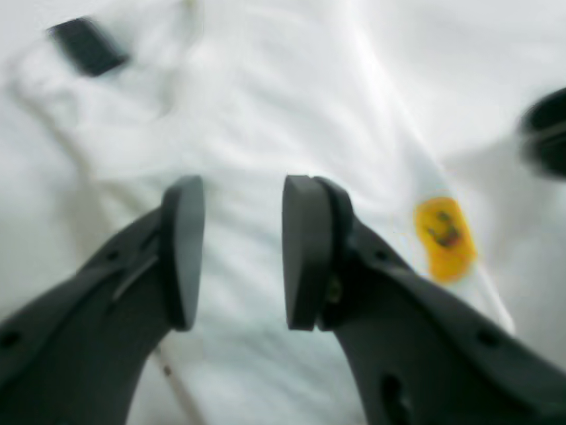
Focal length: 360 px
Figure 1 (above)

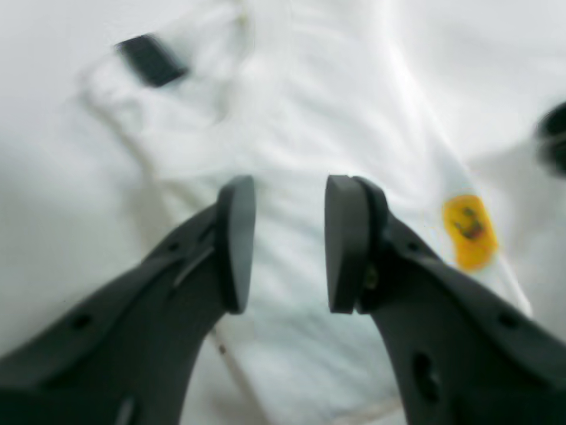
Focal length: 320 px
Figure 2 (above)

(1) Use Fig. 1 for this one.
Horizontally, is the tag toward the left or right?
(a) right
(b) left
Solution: b
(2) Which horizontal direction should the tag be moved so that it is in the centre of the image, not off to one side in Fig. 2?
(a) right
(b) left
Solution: a
